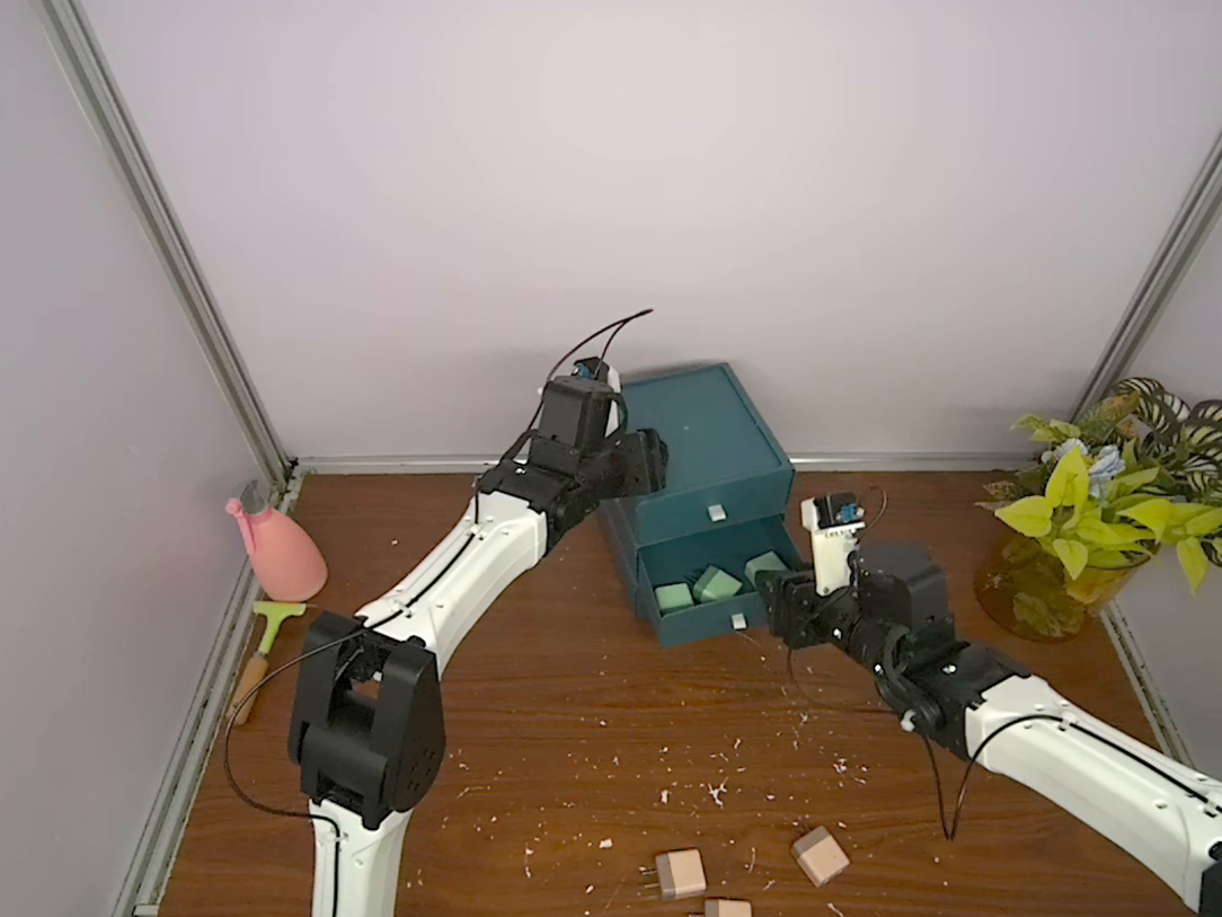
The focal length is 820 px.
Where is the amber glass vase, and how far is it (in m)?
(1062, 565), 0.800 m
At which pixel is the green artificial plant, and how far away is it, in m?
(1140, 468), 0.869 m
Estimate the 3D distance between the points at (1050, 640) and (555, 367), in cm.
73.1
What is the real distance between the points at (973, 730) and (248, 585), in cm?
97.0
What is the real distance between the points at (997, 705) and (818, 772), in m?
0.379
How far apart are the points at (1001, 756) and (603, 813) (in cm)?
45.5
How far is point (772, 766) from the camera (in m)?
0.930
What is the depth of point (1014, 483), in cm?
96.9
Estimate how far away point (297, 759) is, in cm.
57.0
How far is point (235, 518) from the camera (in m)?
0.948
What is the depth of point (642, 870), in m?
0.852
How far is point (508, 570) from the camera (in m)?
0.655
